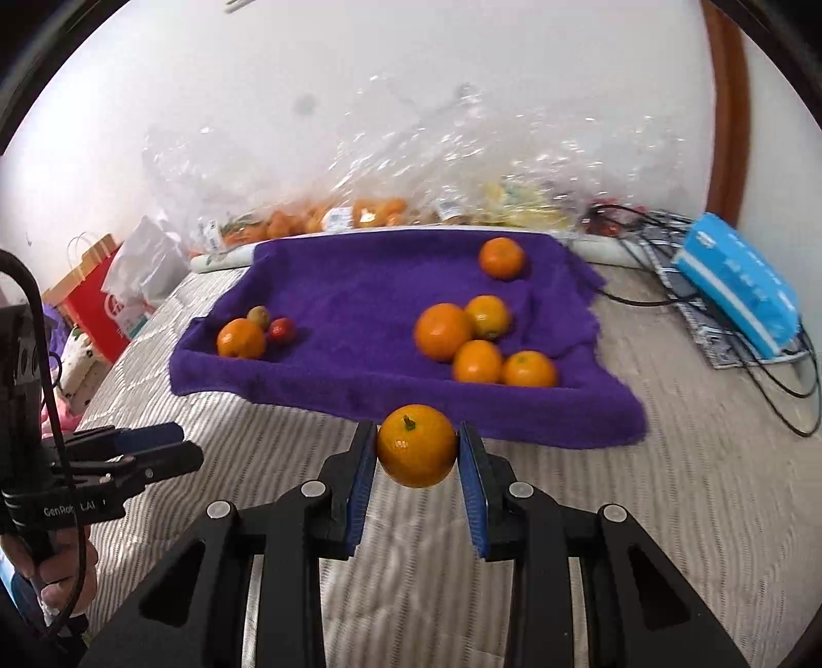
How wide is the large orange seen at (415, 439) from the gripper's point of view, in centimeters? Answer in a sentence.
Side to side, the width of the large orange seen at (415, 439) is about 2.9 cm.
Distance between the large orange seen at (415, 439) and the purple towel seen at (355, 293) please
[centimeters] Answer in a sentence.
distance from the large orange seen at (415, 439) to the purple towel seen at (355, 293) is roughly 23.3 cm
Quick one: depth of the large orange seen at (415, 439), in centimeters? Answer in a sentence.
Relative to the camera, the large orange seen at (415, 439) sits at a depth of 10.4 cm.
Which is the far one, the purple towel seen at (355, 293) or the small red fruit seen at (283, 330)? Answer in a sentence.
Of the purple towel seen at (355, 293) and the small red fruit seen at (283, 330), the camera is farther from the purple towel.
